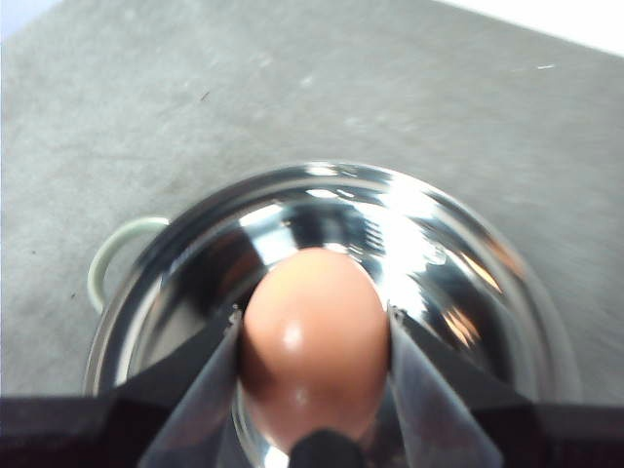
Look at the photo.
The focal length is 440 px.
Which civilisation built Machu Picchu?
Machu Picchu was built by the Inca civilisation.
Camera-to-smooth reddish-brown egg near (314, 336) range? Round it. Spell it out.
Eleven centimetres
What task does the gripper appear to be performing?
Picking up or placing an egg
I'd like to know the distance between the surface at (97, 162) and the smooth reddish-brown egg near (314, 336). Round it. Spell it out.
Forty-five centimetres
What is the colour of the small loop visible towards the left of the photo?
Pale green
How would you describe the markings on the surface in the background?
The surface is mottled, with a few small scattered light and dark marks.
